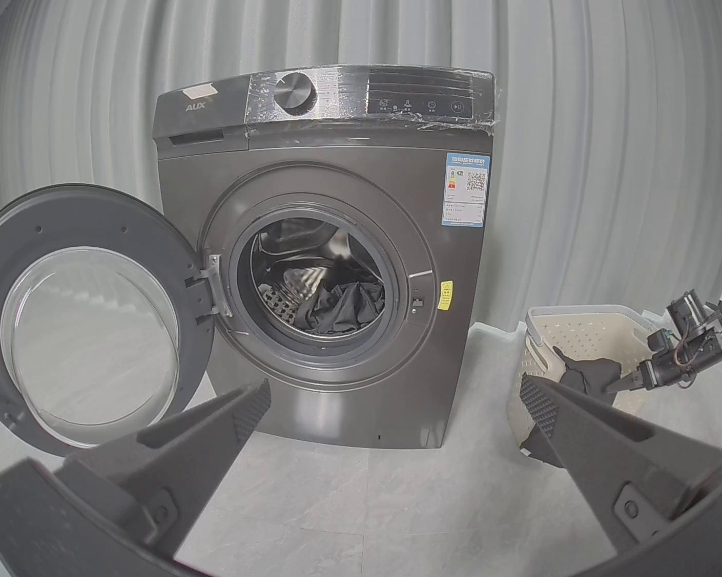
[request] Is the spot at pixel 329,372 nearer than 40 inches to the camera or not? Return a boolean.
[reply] True
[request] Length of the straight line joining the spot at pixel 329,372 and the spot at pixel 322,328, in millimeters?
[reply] 120 millimeters.
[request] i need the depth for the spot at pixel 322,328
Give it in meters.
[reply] 0.641 meters.
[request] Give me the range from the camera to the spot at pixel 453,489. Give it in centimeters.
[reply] 55.1 centimeters.
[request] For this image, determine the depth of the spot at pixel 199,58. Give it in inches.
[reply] 27.3 inches.
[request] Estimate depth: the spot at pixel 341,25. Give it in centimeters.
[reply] 66.6 centimeters.
